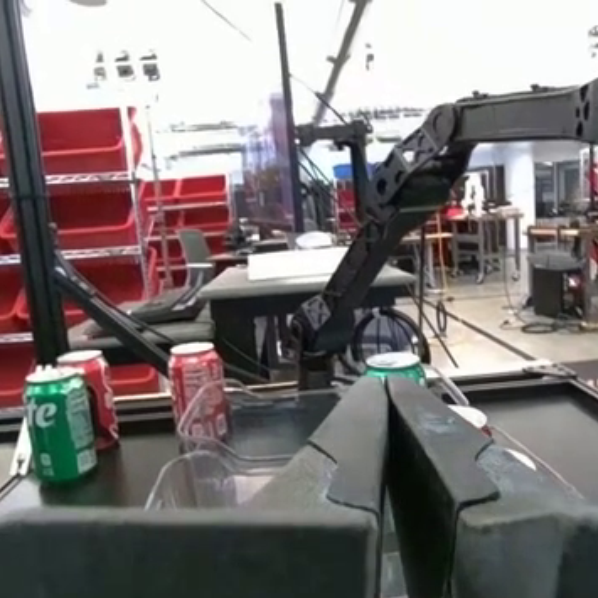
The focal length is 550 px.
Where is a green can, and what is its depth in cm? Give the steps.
Position in the image: (56, 389)
Opposite edges: (52, 368), (67, 480)
Apparent span = √((67 - 52)² + (480 - 368)²) = 113 px
Physical span ≈ 13.1 cm
Depth = focal length × physical span / apparent span = 550 × 13.1 / 113 = 63.8 cm
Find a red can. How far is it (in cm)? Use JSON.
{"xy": [86, 359], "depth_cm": 69.2}
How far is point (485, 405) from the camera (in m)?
0.780
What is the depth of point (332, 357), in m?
0.781
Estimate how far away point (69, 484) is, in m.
0.620
